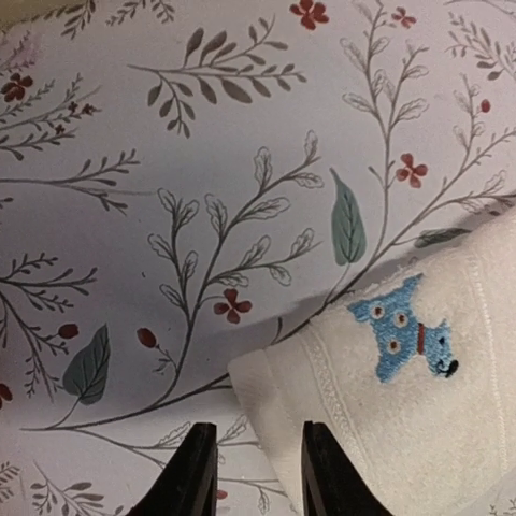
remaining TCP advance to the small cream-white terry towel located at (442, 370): 36 mm
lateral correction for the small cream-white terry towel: 74 mm to the right
